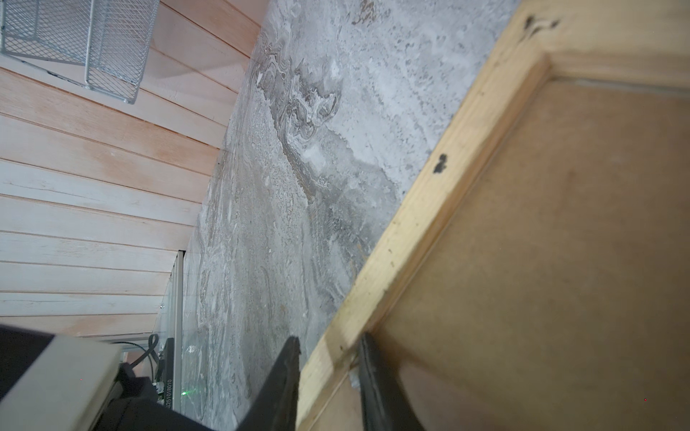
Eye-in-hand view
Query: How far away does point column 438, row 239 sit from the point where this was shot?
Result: approximately 0.083 m
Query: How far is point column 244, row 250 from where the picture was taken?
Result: approximately 0.257 m
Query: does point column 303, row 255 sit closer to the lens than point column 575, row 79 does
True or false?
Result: false
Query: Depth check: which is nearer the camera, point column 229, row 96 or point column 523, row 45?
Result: point column 523, row 45
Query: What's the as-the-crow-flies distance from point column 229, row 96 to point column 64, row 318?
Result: approximately 0.648 m
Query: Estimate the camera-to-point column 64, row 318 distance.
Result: approximately 0.587 m
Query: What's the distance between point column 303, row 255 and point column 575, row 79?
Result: approximately 0.145 m
